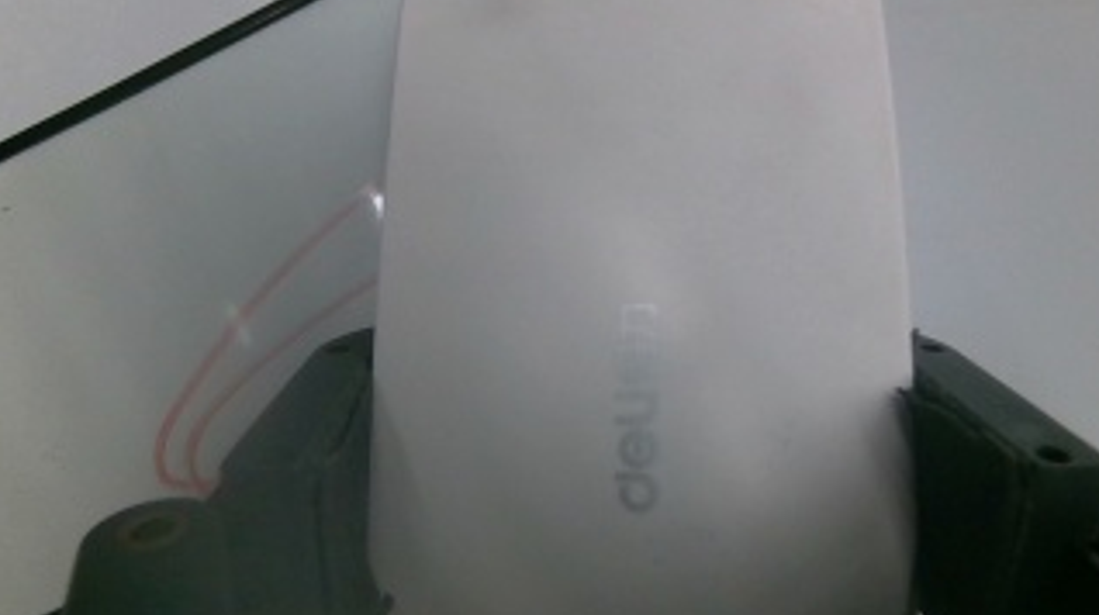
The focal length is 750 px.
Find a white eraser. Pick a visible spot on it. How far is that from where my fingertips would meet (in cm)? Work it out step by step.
Where the fingertips would meet: at (614, 374), depth ≈ 11.2 cm
White eraser: at (644, 347), depth ≈ 7.9 cm
Forward = object depth − fingertip depth = 7.9 − 11.2 = -3.3 cm
Right of the fingertips ≈ 0.1 cm
Down from the fingertips ≈ -0.5 cm
Distance = √(forward² + right² + down²) = √((-3.3)² + 0.1² + (-0.5)²) = 3.3 cm
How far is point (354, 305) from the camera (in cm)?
11.8
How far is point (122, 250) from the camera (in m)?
0.121
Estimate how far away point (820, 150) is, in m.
0.084
